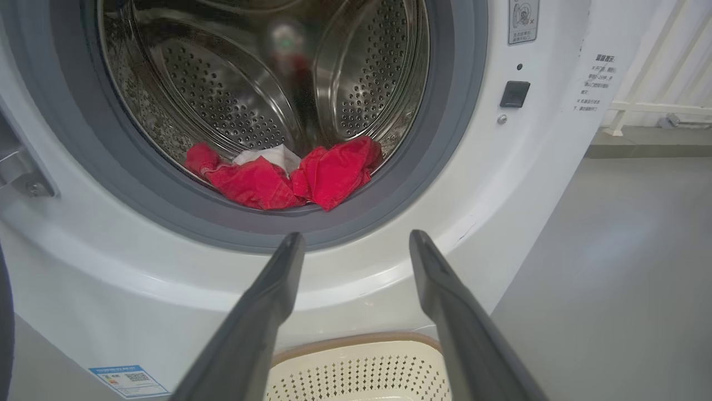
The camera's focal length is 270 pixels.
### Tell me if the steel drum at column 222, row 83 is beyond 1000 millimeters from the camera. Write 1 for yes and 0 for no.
0

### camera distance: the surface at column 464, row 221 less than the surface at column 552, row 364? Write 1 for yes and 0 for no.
1

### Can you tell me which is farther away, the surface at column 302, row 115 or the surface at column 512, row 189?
the surface at column 302, row 115

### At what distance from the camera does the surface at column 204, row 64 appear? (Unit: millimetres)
483 millimeters

